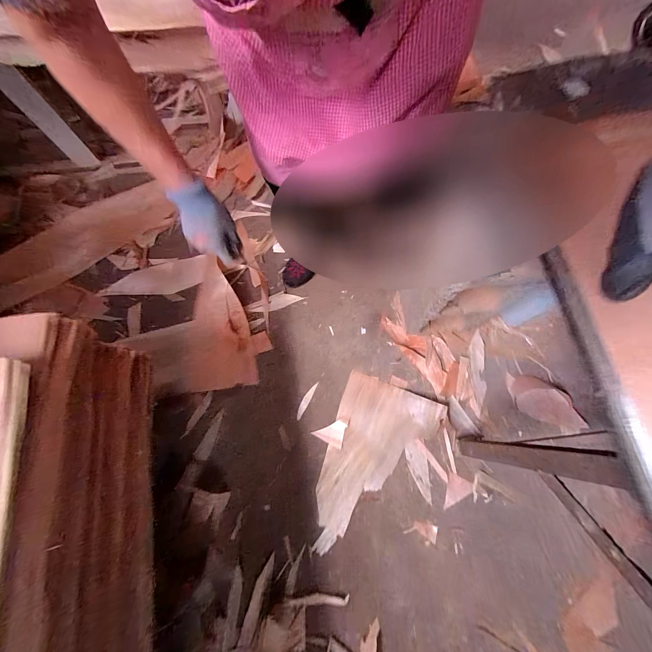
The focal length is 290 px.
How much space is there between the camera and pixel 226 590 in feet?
2.383

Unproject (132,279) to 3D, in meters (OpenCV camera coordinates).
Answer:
(-0.678, -0.161, 1.011)

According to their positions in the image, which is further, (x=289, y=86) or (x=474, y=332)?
(x=474, y=332)

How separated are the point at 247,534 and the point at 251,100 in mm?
969

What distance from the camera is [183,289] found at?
3.223ft

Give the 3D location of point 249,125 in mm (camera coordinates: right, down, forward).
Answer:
(-140, -364, 524)

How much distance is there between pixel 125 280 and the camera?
3.313 ft

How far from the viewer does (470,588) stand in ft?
2.433

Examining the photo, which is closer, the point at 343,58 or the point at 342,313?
the point at 343,58

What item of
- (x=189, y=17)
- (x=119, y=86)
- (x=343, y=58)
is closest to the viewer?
(x=119, y=86)

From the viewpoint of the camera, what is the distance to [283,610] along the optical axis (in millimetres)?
712

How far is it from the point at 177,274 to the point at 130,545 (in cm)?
77.8

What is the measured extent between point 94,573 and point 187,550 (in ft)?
1.115

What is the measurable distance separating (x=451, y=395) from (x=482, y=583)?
0.467 metres

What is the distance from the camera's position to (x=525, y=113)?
45.8 centimetres

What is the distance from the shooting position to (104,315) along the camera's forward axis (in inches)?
37.78

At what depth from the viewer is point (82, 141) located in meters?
1.040

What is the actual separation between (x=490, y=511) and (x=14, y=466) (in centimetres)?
99.1

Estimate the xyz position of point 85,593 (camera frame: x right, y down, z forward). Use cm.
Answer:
(-34.1, 37.9, 41.1)

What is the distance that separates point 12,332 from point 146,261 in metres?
0.717

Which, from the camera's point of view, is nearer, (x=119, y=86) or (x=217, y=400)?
(x=119, y=86)

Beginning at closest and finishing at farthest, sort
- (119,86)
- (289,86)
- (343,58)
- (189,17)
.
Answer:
(119,86) → (343,58) → (289,86) → (189,17)

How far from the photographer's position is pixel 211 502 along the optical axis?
0.774m
